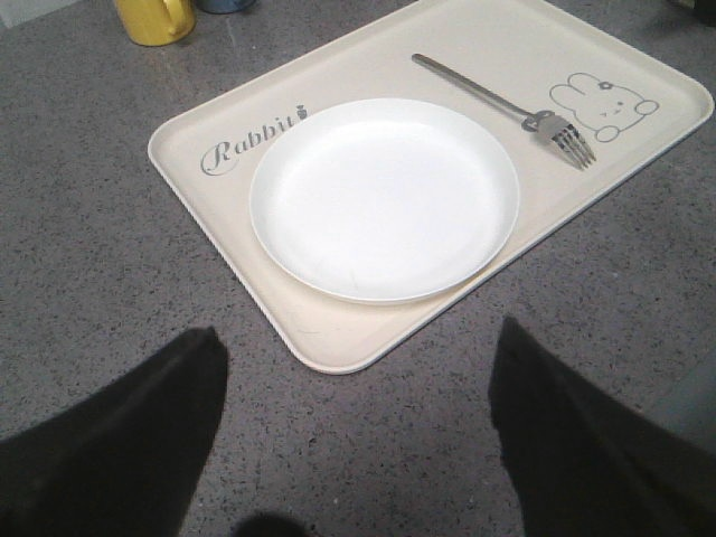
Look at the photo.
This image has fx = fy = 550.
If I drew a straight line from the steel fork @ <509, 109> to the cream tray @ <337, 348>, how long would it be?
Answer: 0.246 meters
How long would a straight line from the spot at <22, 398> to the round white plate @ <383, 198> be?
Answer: 0.256 meters
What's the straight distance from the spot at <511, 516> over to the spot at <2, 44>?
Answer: 0.614 meters
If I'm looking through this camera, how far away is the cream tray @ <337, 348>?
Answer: 0.327 meters
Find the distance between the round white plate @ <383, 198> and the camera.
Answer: 0.392 meters
